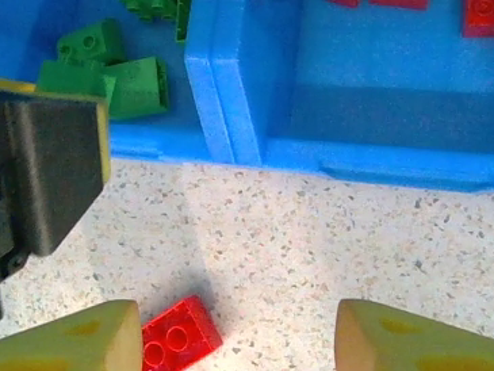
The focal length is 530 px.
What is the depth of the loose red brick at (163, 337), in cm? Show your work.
Physical size ~ 3.0 cm
Endpoints: (152, 320), (183, 368)
Size in the image = sqrt((183 - 152)**2 + (368 - 320)**2) = 57 px
Distance = focal length * physical size / size in the image = 530 * 3.0 / 57 = 27.9 cm
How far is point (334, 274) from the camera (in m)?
0.29
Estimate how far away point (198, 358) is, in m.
0.28
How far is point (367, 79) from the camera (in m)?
0.30
